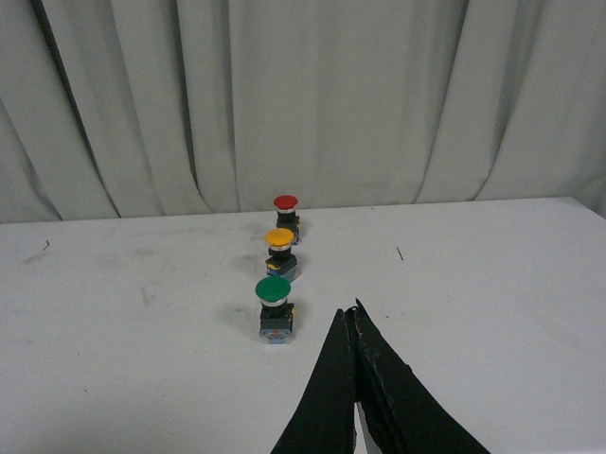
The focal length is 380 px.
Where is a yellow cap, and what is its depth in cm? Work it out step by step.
Pixel: (280, 236)
Endpoints: (265, 237), (294, 237)
Size in pixels = 294 - 265 = 29 px
Actual size ≈ 3.7 cm
Depth = focal length × actual size / size in pixels = 380 × 3.7 / 29 = 48.5 cm
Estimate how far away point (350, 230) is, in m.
0.652
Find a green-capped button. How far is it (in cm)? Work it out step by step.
Pixel: (272, 288)
Endpoints: (256, 289), (290, 289)
Size in pixels = 290 - 256 = 34 px
Actual size ≈ 3.6 cm
Depth = focal length × actual size / size in pixels = 380 × 3.6 / 34 = 40.2 cm
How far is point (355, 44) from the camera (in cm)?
55.3
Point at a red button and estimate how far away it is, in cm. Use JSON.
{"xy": [285, 202], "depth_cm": 58.4}
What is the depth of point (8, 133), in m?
0.602
